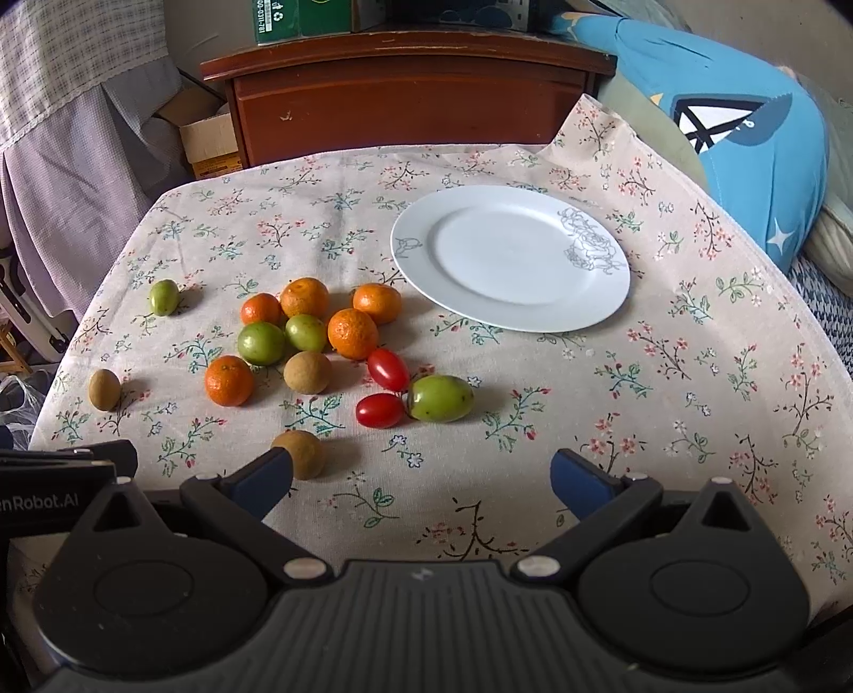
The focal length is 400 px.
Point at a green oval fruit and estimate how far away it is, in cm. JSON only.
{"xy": [436, 398], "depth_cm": 21.1}
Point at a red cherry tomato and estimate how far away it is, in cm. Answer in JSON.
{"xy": [380, 410], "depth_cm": 21.8}
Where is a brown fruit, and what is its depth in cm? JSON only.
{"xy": [306, 451], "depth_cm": 19.4}
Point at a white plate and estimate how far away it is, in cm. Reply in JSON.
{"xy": [511, 258], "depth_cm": 32.2}
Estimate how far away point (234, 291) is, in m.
0.30
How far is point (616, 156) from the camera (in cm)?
37.1
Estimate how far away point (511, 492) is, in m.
0.20
